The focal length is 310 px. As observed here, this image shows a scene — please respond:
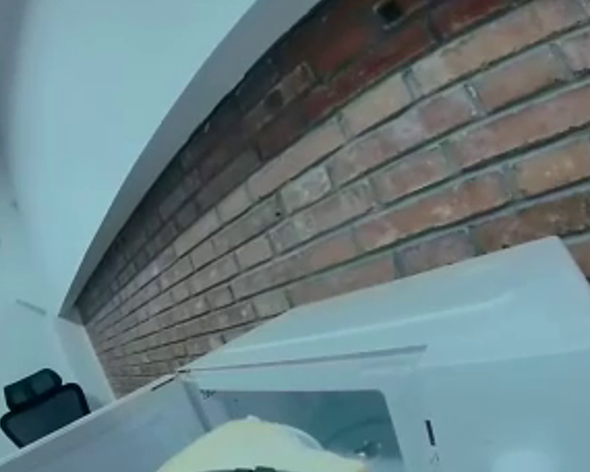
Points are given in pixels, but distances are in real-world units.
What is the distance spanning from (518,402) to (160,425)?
0.396 metres

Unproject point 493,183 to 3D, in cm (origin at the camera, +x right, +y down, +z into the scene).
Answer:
(26.4, -8.0, 39.9)

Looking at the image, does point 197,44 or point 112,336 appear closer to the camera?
point 197,44

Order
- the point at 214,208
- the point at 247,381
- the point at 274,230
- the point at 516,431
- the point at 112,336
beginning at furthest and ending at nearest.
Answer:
the point at 112,336
the point at 214,208
the point at 274,230
the point at 247,381
the point at 516,431

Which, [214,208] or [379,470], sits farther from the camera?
[214,208]

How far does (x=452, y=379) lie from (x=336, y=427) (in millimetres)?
407

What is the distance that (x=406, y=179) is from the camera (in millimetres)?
473

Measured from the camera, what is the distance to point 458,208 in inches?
16.99

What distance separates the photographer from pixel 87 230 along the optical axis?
945mm

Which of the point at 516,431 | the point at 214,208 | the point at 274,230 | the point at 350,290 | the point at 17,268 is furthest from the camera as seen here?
the point at 17,268

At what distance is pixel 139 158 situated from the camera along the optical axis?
655mm

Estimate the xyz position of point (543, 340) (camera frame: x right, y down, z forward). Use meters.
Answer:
(0.116, 0.041, 0.120)

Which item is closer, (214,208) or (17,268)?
(214,208)

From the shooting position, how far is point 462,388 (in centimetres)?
13.5

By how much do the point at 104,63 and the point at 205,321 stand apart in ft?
2.431

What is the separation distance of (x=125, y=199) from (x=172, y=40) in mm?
458

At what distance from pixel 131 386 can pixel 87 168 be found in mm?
1259

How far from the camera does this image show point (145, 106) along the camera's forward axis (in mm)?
602

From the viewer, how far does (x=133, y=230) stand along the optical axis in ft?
3.381

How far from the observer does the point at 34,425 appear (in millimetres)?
1134

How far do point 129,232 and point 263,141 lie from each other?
2.314ft

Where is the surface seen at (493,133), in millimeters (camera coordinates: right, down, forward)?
(259, -144, 390)

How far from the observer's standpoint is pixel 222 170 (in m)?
0.705
